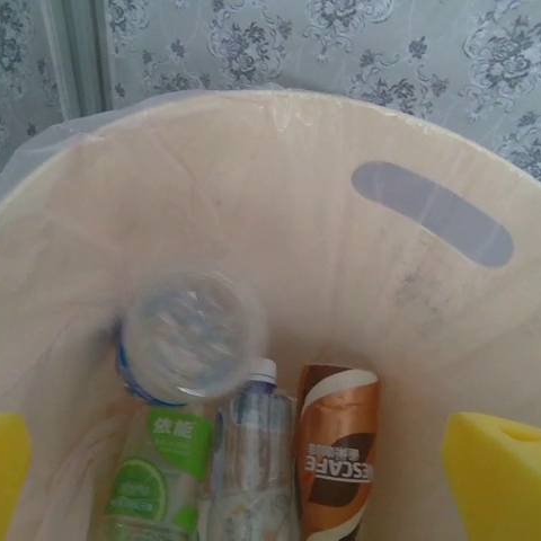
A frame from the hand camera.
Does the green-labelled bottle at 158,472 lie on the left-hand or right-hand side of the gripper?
Left
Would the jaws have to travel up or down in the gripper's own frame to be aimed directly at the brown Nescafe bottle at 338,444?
Down
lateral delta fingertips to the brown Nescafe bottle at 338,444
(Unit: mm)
Right 69 millimeters
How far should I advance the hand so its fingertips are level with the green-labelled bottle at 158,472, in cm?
11.7 centimeters
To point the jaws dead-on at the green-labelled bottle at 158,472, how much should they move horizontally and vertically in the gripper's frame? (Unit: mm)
Left 45 millimeters, down 151 millimeters
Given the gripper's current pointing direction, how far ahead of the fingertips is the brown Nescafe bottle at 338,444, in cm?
14.2 centimeters
